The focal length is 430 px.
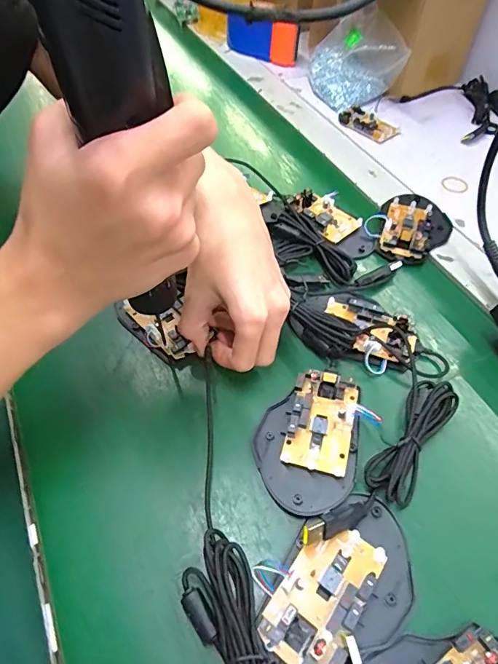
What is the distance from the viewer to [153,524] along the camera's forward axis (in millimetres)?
295

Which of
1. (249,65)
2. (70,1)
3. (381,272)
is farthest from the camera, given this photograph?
(249,65)

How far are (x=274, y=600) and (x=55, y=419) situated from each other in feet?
0.688

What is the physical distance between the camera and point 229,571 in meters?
0.252

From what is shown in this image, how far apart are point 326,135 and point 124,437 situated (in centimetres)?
45.6

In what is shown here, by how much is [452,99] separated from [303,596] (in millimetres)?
664

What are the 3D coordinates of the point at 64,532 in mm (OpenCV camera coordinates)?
(-125, 136, 294)

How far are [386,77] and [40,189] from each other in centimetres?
57.2

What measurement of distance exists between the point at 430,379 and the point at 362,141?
35.5cm

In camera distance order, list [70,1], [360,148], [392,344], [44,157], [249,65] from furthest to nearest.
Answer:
1. [249,65]
2. [360,148]
3. [392,344]
4. [44,157]
5. [70,1]

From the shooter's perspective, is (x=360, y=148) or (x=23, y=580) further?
(x=360, y=148)

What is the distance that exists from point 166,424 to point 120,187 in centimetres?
20.5

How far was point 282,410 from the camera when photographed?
328 millimetres

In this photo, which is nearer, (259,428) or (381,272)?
(259,428)

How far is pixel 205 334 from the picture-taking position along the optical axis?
34.2 centimetres

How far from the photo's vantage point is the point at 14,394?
34.5cm

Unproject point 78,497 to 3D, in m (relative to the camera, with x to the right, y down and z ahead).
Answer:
(-0.121, 0.118, 0.308)

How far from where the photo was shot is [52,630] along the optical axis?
253 millimetres

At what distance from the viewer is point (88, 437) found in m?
0.335

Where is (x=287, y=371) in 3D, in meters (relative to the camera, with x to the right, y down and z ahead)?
(0.031, 0.032, 0.350)

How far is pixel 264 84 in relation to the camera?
2.110 ft

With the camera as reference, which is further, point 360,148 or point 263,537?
point 360,148

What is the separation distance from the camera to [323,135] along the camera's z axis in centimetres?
56.7
